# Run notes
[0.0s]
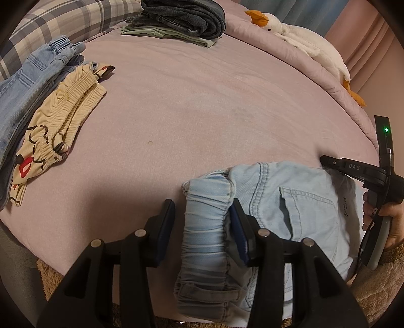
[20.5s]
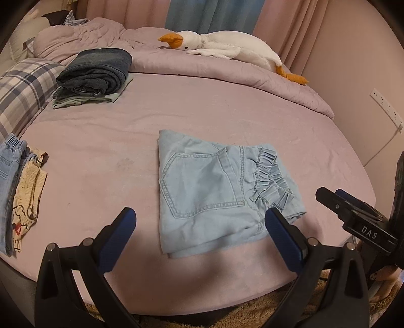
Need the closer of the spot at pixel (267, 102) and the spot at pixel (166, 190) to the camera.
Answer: spot at pixel (166, 190)
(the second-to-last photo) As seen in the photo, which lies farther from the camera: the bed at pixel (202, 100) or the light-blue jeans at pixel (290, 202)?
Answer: bed
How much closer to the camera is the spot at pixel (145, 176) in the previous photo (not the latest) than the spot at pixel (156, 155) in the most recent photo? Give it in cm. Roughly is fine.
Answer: 15
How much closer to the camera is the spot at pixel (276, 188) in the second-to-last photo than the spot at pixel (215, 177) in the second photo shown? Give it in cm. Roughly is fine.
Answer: 7
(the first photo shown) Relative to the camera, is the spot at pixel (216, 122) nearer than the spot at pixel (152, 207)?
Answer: No
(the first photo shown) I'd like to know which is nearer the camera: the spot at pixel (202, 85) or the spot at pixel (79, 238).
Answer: spot at pixel (79, 238)
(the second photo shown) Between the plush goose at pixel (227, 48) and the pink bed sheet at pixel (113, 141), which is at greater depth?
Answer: plush goose
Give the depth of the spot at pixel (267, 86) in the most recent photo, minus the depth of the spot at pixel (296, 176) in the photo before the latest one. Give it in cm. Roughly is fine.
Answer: 45
